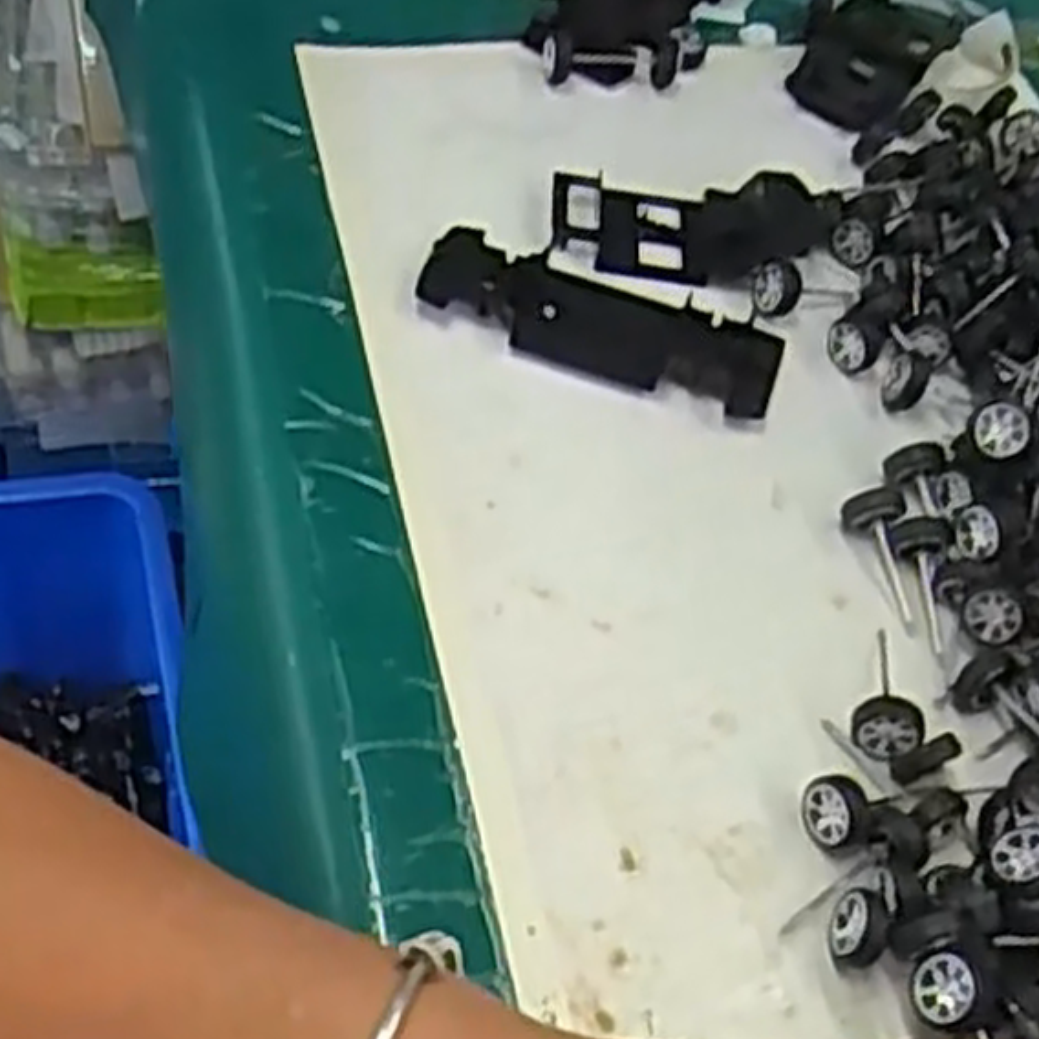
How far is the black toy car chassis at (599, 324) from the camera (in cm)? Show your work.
Endpoints: (421, 267), (774, 387)
Real size ~ 12.9 cm
Size in the image = sqrt((774 - 421)**2 + (387 - 267)**2) = 373 px
Focal length ~ 1450 px
Distance = focal length * real size / size in the image = 1450 * 12.9 / 373 = 50.1 cm
